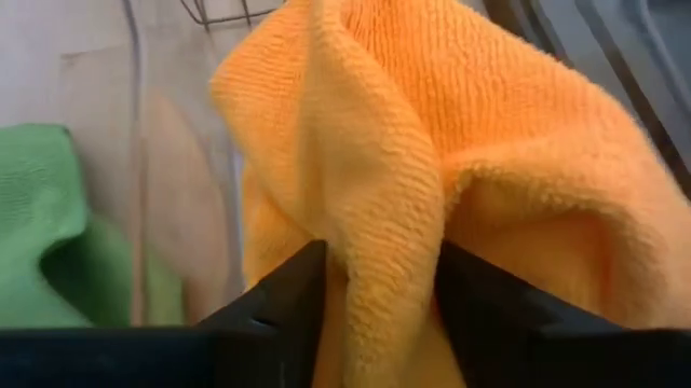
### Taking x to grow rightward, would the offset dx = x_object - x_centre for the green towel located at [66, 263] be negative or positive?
Negative.

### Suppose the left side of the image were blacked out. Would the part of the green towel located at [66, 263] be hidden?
Yes.

